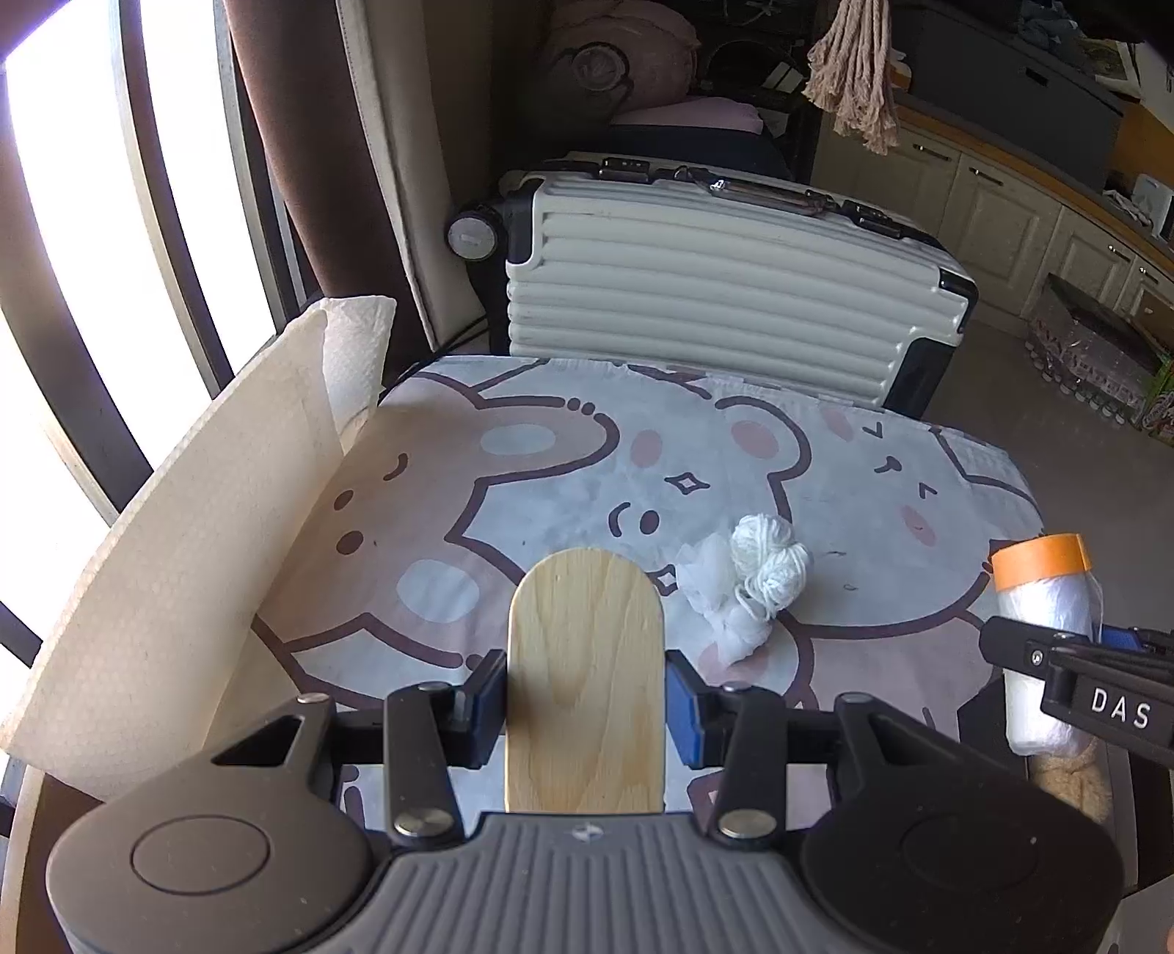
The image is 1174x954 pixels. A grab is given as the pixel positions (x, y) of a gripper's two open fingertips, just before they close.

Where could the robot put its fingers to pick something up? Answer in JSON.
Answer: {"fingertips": [[713, 531], [781, 632]]}

